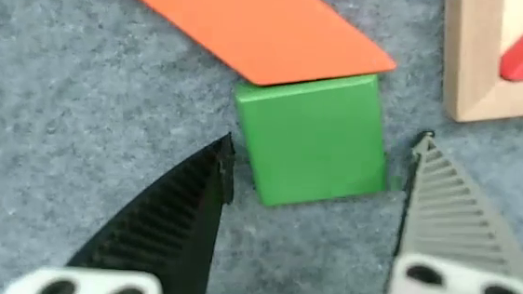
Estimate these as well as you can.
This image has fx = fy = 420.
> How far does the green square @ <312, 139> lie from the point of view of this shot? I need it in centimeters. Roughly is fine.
11 centimeters
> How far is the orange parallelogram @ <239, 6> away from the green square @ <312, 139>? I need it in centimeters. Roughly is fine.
4 centimeters
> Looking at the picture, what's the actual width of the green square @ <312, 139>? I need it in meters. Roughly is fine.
0.03 meters
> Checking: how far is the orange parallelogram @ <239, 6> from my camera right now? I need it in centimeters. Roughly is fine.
10 centimeters
